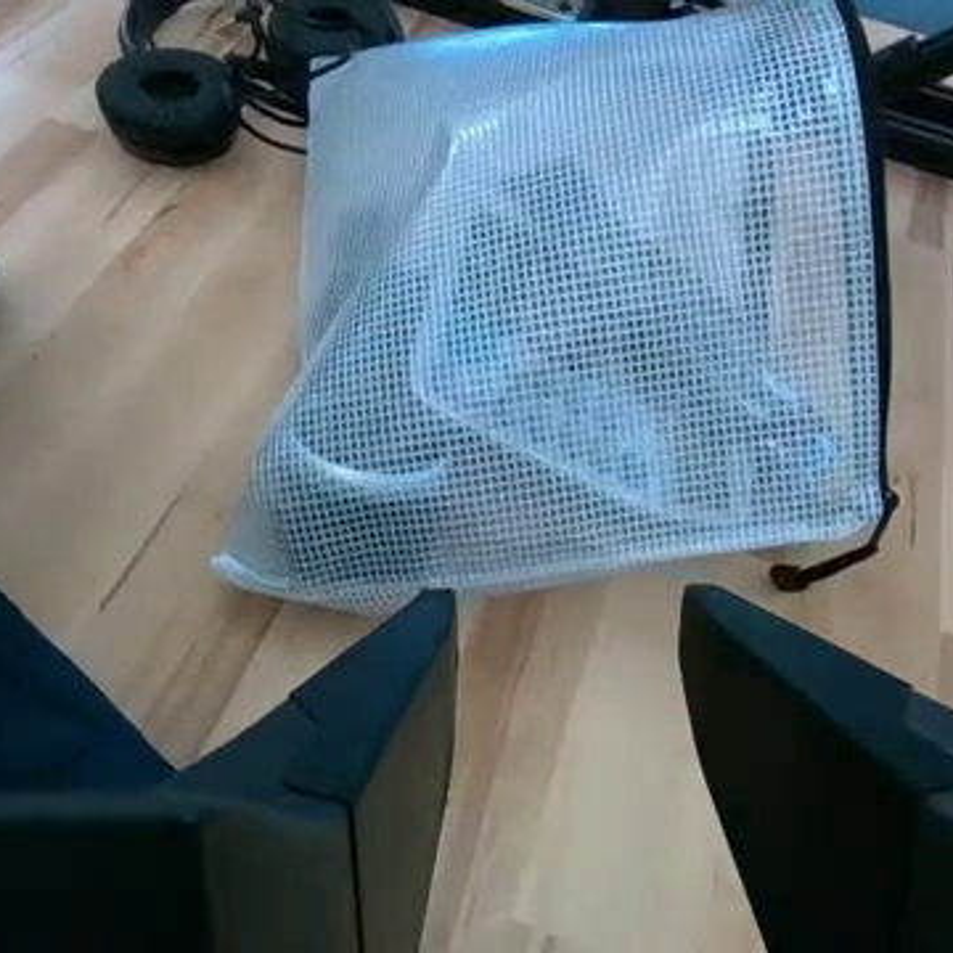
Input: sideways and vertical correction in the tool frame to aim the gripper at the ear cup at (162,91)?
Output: left by 18.8 centimeters, then up by 9.7 centimeters
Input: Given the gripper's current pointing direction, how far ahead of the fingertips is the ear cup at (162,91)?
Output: ~39.0 centimeters
